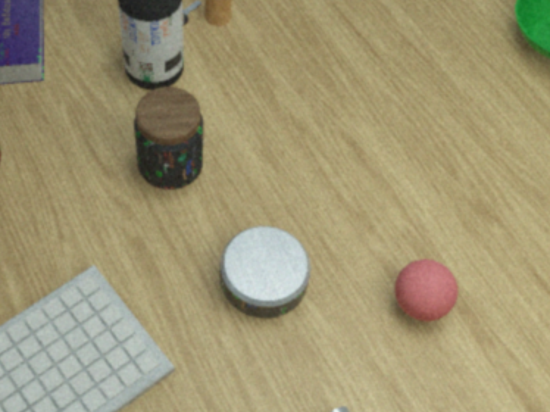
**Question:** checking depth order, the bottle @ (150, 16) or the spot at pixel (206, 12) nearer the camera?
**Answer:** Comparing the bottle @ (150, 16) and the spot at pixel (206, 12), the smaller distance from the camera belongs to the bottle @ (150, 16).

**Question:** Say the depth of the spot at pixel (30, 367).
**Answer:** The estimated depth of the spot at pixel (30, 367) from the camera is 787 millimeters.

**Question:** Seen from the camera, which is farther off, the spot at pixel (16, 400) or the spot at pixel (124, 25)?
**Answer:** Comparing the spot at pixel (124, 25) and the spot at pixel (16, 400), the more distant object is the spot at pixel (124, 25).

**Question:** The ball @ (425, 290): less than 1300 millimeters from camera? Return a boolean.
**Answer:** True

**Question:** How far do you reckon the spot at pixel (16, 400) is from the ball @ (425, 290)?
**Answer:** Going straight from the spot at pixel (16, 400) to the ball @ (425, 290) covers 374 millimeters.

